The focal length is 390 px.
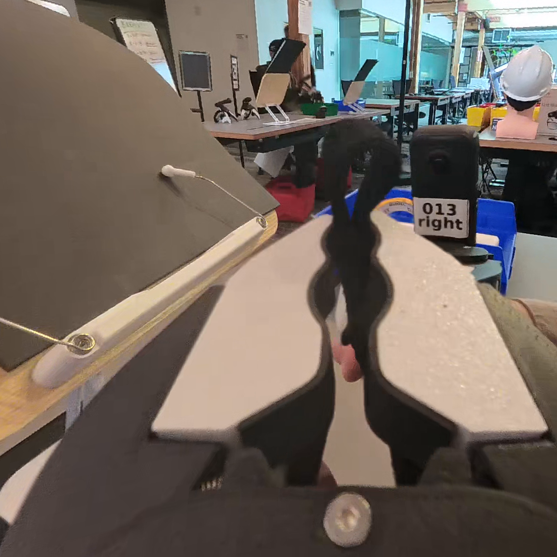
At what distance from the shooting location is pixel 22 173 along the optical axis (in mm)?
275

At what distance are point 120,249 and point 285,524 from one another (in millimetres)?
258

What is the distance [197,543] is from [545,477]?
1.89 inches

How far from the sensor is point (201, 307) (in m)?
0.093

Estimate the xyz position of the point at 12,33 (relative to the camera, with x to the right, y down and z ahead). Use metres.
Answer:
(-0.216, -0.208, 0.360)

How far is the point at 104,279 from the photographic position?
0.866ft

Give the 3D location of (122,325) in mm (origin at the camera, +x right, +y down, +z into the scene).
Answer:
(-81, 24, 236)

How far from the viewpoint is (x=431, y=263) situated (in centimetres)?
9.5

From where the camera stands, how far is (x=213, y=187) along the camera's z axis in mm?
382

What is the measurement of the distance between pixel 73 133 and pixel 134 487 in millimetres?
320

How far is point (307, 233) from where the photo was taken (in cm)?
11.3

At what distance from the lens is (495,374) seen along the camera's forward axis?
0.220 feet

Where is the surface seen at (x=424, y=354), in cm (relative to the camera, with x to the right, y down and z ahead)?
(2.9, 1.5, 7.3)

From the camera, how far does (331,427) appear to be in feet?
1.226

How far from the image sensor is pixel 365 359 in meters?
0.142
